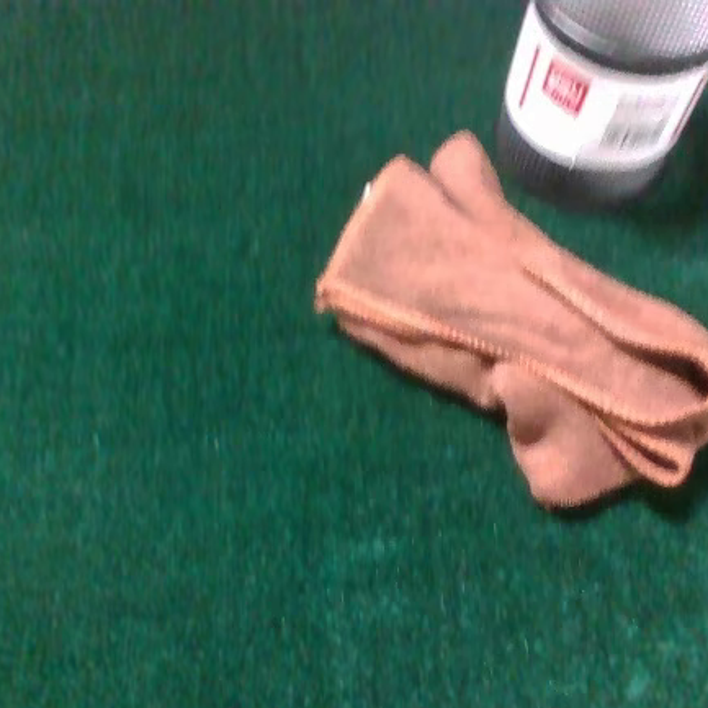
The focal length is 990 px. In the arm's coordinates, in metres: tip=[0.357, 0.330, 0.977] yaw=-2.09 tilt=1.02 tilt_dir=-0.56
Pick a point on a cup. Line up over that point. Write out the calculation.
Cup: at (618, 90)
Where the gripper would land: below the image
Error right in the image ≈ 0.116 m
Error up in the image ≈ 0.268 m
Image right, in the arm's axes = (cos(yaw), sin(yaw)) = (cos(-2.09), sin(-2.09)) = (-0.496, -0.868)
Image up, in the arm's axes = (-sin(yaw), cos(yaw)) = (0.868, -0.496)
Move = error right × image right + error up × image up = 0.116 × (-0.496, -0.868) + 0.268 × (0.868, -0.496) = (0.175, -0.234) m
Goal = tip + move = (0.357, 0.330) + (0.175, -0.234) = (0.532, 0.096) m
Distance to move = √(0.175² + (-0.234)²) = 0.292 m
Already lined up (within 0.02 m)? 0.292 ≥ 0.02, so no
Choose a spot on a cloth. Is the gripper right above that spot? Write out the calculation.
Cloth: at (537, 350)
Where the gripper would land: below the image
Error right in the image ≈ 0.084 m
Error up in the image ≈ 0.177 m
Image right, in the arm's axes = (cos(yaw), sin(yaw)) = (cos(-2.09), sin(-2.09)) = (-0.496, -0.868)
Image up, in the arm's axes = (-sin(yaw), cos(yaw)) = (0.868, -0.496)
Move = error right × image right + error up × image up = 0.084 × (-0.496, -0.868) + 0.177 × (0.868, -0.496) = (0.112, -0.161) m
Goal = tip + move = (0.357, 0.330) + (0.112, -0.161) = (0.469, 0.169) m
Distance to move = √(0.112² + (-0.161)²) = 0.196 m
Lined up (within 0.02 m)? 0.196 ≥ 0.02, so no
